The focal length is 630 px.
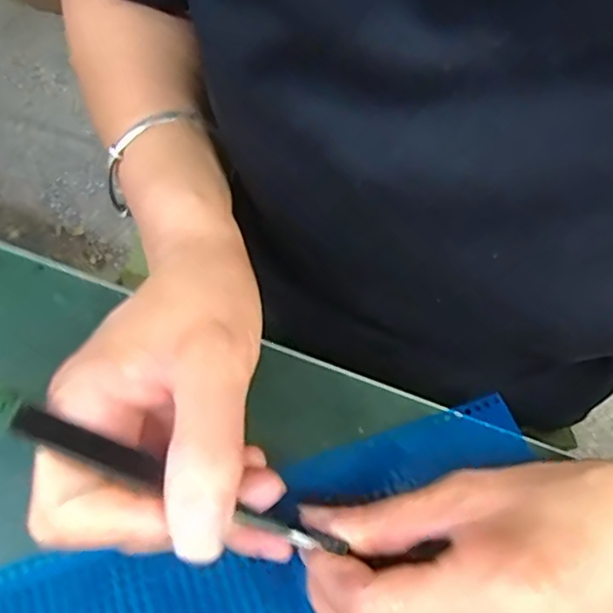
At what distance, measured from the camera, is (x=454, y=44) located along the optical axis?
8.04 inches

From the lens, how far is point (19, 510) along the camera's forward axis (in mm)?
236

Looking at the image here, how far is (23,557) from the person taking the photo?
0.754ft

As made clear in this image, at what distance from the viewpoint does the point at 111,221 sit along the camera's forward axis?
116.2 cm

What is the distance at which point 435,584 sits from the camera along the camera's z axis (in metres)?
0.18

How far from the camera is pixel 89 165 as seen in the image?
4.031 feet

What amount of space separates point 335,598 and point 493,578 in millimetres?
47

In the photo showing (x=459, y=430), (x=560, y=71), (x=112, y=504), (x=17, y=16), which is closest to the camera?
(x=112, y=504)

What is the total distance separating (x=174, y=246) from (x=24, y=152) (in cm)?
116.6

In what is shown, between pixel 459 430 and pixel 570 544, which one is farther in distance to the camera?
pixel 459 430

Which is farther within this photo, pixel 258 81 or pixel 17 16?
pixel 17 16

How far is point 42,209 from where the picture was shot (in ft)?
3.90

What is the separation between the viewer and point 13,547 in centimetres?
23.0

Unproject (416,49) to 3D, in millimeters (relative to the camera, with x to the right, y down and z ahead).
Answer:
(35, -83, 208)

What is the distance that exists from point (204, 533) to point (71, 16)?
0.30m

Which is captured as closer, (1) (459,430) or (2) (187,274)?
(2) (187,274)

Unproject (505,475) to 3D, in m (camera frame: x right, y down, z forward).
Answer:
(0.067, 0.057, 0.216)

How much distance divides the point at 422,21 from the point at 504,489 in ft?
0.50

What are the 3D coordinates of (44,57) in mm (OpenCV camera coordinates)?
(-561, -531, 1327)

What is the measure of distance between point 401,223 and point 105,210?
1.02 m

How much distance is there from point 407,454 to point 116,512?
5.17 inches

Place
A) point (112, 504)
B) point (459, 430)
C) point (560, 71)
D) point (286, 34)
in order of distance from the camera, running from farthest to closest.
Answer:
point (459, 430)
point (286, 34)
point (560, 71)
point (112, 504)

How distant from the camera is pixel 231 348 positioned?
19.9 cm
